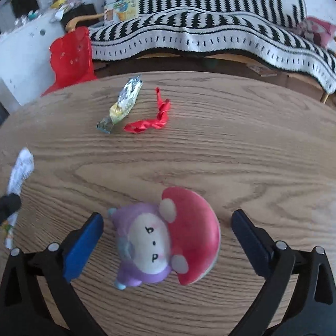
**depth from camera for the crumpled foil wrapper located at column 121, row 103
Use m.**
Roughly 0.176 metres.

**please estimate depth for the red twisted wrapper located at column 161, row 121
Use m.**
Roughly 0.162 metres.

**If you measured straight from the mushroom plush toy located at column 164, row 237 to the red twisted wrapper located at column 161, row 121 with a ruler, what would you get? Use m.**
Roughly 0.119 metres.

**How much distance lies between the crumpled foil wrapper located at column 121, row 103 and the spot at pixel column 267, row 88, point to point? Use m.**
Roughly 0.216 metres.

**Say how far the spot at pixel column 118, row 94 is from the spot at pixel column 63, row 127. Use m.**
Roughly 0.100 metres.

